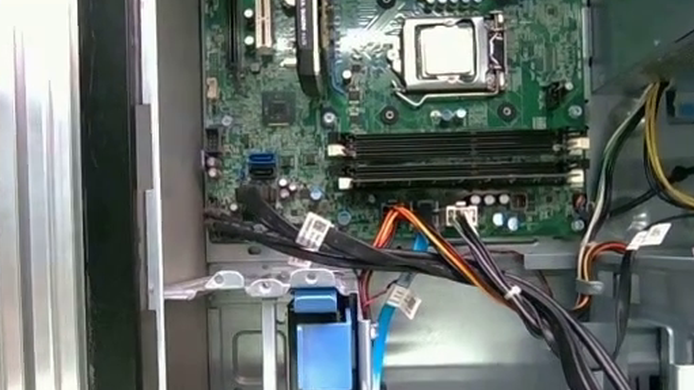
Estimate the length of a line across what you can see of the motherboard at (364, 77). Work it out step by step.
Real size ~ 24.3 cm
Opposite edges: (205, 77), (583, 77)
Apparent size = 583 - 205 = 378 px
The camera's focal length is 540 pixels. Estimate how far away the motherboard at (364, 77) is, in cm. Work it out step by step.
Depth = focal length * real size / apparent size = 540 * 24.3 / 378 = 34.7 cm
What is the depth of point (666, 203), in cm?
34.5
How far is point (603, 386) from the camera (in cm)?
27.6
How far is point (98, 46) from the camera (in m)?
0.192
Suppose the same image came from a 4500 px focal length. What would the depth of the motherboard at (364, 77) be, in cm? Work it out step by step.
Depth = focal length * real size / apparent size = 4500 * 24.3 / 378 = 289.3 cm
